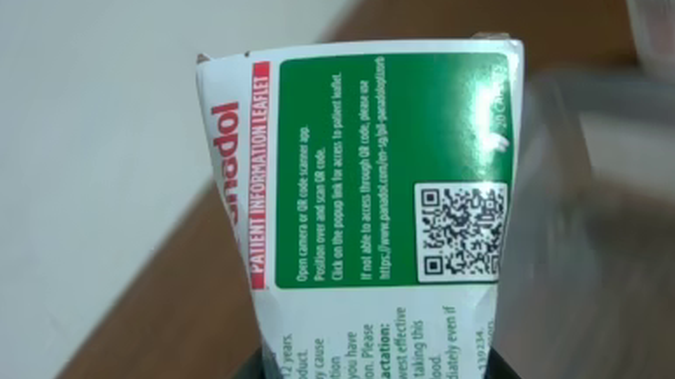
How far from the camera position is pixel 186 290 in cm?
52.2

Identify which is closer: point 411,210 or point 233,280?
point 411,210

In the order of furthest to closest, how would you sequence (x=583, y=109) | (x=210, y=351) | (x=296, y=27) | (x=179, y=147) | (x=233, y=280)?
(x=296, y=27)
(x=179, y=147)
(x=233, y=280)
(x=210, y=351)
(x=583, y=109)

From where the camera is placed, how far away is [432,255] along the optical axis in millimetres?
80

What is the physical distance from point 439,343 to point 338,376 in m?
0.015

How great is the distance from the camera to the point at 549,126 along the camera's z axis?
1.042 feet

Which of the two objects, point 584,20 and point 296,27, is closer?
point 584,20

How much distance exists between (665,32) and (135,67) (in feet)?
1.394

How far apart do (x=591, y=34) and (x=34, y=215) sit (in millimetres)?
491

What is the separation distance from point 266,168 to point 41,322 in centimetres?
50.7

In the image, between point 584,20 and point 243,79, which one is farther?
point 584,20

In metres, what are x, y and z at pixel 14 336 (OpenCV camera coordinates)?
(-0.272, 0.124, 0.503)

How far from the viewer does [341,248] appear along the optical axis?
0.271 ft

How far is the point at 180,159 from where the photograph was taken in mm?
567

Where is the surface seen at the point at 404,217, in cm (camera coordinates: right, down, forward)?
(1.0, 0.4, 8.2)

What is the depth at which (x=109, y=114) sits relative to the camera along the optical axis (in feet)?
1.671

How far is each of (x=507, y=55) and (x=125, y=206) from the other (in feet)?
1.666

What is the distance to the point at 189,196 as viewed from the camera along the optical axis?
0.583 m

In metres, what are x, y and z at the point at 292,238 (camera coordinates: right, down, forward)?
(-0.006, 0.007, 0.084)

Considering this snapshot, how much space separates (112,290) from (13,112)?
0.186 metres

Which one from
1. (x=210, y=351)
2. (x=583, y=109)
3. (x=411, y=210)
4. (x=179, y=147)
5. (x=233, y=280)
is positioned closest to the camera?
(x=411, y=210)

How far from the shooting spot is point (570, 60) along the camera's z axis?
17.93 inches

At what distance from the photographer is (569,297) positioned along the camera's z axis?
33.9cm
